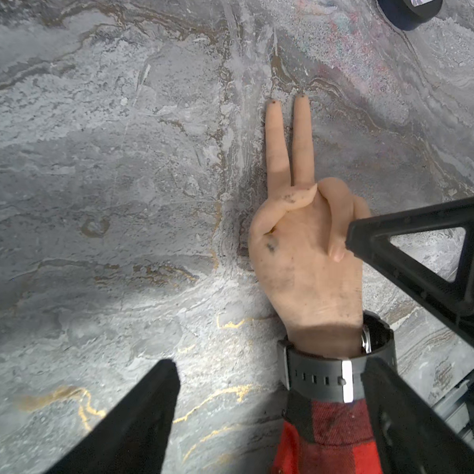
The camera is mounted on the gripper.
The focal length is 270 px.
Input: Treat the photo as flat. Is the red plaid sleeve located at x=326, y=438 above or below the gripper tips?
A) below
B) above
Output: A) below
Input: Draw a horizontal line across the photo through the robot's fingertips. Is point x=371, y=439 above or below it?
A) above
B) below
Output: B) below
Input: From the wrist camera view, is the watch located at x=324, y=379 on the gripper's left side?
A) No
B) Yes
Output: A) No
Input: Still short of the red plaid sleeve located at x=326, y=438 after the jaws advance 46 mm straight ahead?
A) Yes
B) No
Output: B) No
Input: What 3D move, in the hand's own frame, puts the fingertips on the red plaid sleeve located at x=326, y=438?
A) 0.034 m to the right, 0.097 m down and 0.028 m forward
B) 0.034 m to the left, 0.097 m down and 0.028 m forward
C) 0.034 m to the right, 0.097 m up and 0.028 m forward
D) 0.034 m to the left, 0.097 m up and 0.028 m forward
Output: A) 0.034 m to the right, 0.097 m down and 0.028 m forward
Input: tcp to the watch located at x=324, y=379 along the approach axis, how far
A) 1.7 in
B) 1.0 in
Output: A) 1.7 in
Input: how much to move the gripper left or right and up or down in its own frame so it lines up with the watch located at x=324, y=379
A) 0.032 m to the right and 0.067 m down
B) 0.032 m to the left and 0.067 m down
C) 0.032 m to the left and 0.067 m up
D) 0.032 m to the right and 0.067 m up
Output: A) 0.032 m to the right and 0.067 m down
